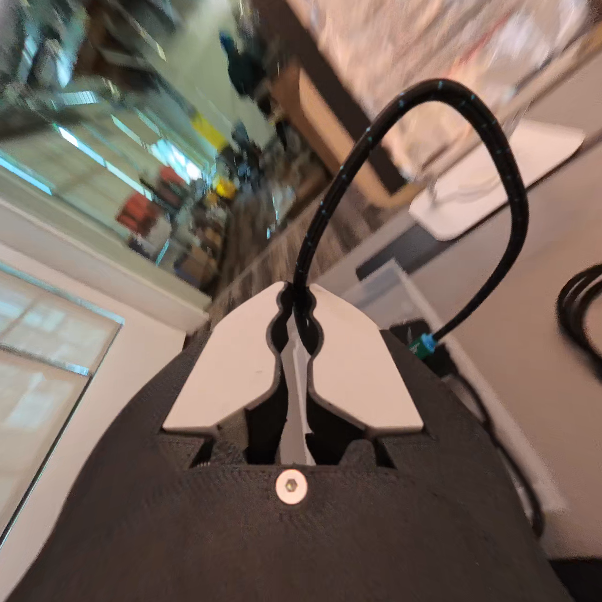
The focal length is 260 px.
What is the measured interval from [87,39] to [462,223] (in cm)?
594.3

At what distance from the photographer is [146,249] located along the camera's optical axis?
10.653 feet

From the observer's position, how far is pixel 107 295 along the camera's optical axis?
2.93m

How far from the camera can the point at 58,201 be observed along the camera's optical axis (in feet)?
10.85

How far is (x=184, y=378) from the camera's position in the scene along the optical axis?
7.6cm

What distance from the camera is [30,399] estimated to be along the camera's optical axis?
198.7 centimetres

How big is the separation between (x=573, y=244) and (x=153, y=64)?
703.3 centimetres

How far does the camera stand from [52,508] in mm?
1695

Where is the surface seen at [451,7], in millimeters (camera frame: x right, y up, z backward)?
(176, 343, -314)

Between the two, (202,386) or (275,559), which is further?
(202,386)

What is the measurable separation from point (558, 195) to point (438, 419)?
1.619 feet

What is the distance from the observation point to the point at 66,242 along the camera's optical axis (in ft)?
8.33

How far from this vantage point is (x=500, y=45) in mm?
323

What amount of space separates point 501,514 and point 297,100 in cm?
281.0

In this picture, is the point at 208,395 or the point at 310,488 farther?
the point at 208,395

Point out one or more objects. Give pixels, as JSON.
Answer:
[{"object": "black braided HDMI cable", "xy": [369, 137]}]

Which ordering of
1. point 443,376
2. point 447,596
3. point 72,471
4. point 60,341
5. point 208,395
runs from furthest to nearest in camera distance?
point 60,341 > point 72,471 > point 443,376 > point 208,395 > point 447,596

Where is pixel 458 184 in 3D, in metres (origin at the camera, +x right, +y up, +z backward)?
(0.303, 0.222, -0.511)
